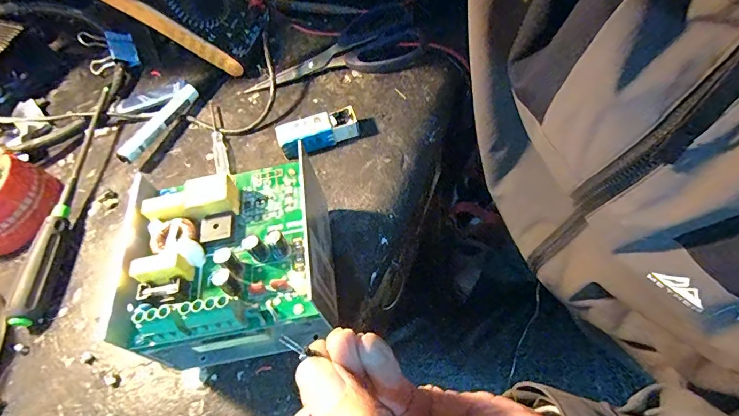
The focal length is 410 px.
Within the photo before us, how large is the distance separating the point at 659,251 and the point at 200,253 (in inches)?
9.97

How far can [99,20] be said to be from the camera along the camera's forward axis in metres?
0.448

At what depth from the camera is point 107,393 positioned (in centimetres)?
27.1

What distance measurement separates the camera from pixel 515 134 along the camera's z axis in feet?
1.092

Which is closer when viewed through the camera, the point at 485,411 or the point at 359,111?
the point at 485,411

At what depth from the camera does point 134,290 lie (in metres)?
0.224

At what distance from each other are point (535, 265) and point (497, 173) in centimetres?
9.1

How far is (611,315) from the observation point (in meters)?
0.348

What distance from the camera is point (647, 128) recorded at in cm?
18.3

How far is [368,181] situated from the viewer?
1.092ft

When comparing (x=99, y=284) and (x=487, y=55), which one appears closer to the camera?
(x=487, y=55)

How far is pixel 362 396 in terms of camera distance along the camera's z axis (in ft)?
0.458

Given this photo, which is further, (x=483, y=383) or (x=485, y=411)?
(x=483, y=383)

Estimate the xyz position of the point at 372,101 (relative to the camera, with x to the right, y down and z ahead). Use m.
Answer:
(0.002, -0.099, 0.378)

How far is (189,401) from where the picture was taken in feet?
0.859

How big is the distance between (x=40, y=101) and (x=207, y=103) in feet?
0.669

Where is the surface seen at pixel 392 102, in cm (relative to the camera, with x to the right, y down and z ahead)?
(2.1, -9.6, 37.2)

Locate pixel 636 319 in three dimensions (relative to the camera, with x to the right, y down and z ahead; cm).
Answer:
(21.9, 9.1, 33.6)

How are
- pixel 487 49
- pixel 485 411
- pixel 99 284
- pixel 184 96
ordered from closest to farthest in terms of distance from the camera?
pixel 485 411, pixel 487 49, pixel 99 284, pixel 184 96

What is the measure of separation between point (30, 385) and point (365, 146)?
0.301 meters

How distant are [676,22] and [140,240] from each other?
0.945ft

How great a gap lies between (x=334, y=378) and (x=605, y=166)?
0.164m

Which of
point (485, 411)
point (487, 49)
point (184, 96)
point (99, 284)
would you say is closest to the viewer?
point (485, 411)
